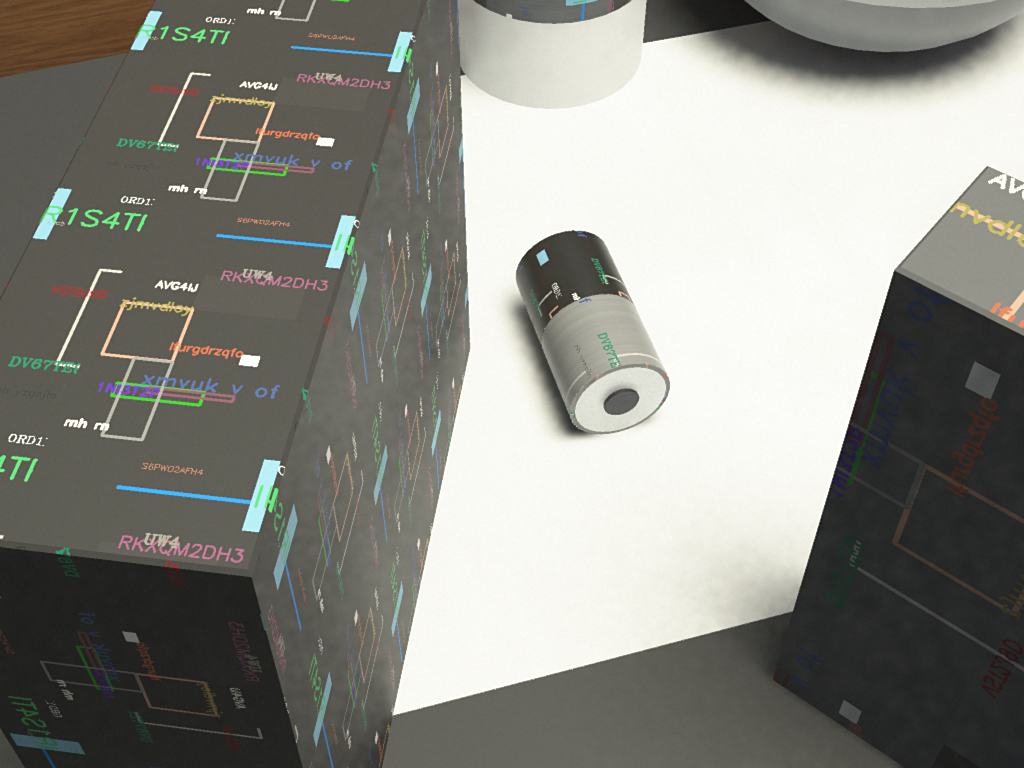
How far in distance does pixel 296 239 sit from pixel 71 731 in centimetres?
10.6

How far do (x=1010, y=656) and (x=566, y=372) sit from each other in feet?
0.54

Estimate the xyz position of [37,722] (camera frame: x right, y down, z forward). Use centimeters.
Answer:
(-9.3, 6.6, 27.0)

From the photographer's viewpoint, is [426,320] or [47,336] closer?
[47,336]

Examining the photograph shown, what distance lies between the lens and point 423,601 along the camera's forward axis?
1.321 feet

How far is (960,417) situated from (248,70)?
16.5 centimetres

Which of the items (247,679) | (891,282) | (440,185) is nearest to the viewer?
(247,679)

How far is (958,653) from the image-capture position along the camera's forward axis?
12.70 inches

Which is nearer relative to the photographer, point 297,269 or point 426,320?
point 297,269

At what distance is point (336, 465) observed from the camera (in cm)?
27.1

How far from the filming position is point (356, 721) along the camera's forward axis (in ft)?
1.06

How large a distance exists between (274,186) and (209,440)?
64 millimetres

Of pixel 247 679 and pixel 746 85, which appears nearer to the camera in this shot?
pixel 247 679

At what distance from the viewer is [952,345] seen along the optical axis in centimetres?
26.4

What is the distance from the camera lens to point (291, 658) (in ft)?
0.82

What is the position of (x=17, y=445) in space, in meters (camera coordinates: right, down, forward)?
(-0.083, 0.010, 0.233)

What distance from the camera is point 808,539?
41.6 cm

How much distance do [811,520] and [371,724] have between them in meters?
0.15

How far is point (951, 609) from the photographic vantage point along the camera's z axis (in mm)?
314

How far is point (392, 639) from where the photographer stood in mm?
364

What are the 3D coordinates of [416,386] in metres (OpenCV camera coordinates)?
(-0.025, 0.001, 0.359)

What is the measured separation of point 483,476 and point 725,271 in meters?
0.12

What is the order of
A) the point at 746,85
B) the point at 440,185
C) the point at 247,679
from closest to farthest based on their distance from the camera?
1. the point at 247,679
2. the point at 440,185
3. the point at 746,85
